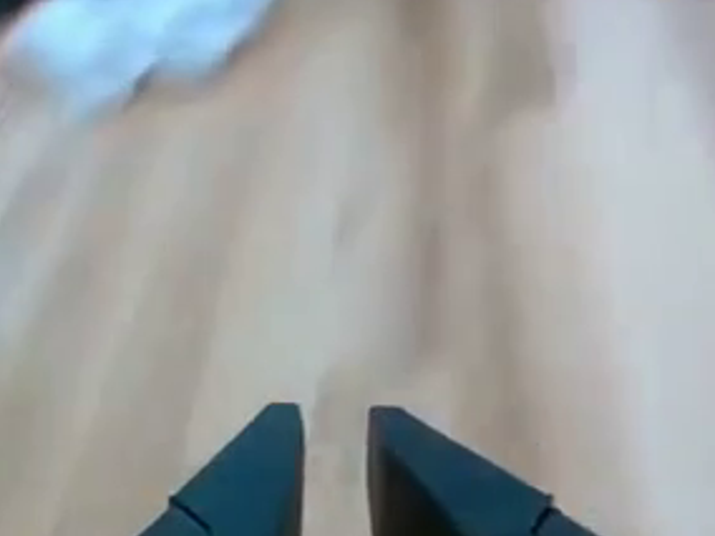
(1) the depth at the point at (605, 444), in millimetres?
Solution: about 216 mm
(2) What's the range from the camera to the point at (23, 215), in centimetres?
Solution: about 36.5 cm
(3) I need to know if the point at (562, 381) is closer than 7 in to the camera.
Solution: no
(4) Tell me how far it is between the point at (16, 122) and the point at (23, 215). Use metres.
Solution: about 0.092 m
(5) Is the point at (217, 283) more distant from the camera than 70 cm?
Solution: no
